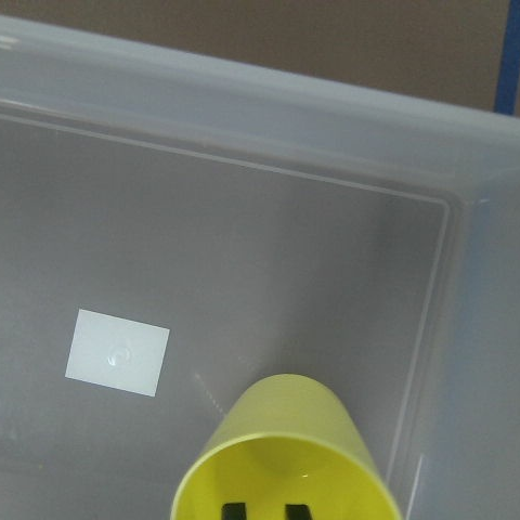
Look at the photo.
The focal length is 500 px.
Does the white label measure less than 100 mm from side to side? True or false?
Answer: True.
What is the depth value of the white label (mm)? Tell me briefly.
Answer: Estimated at 248 mm.
